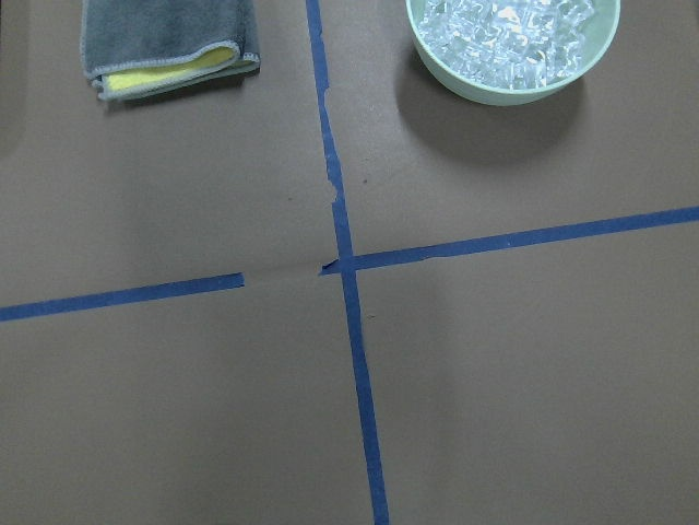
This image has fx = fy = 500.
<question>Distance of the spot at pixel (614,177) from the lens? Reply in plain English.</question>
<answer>Relative to the camera, the spot at pixel (614,177) sits at a depth of 13.9 inches.</answer>
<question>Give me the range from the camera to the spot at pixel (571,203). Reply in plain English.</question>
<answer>In this image, the depth of the spot at pixel (571,203) is roughly 13.8 inches.</answer>
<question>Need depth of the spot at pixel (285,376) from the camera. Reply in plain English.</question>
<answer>The spot at pixel (285,376) sits 13.2 inches from the camera.</answer>
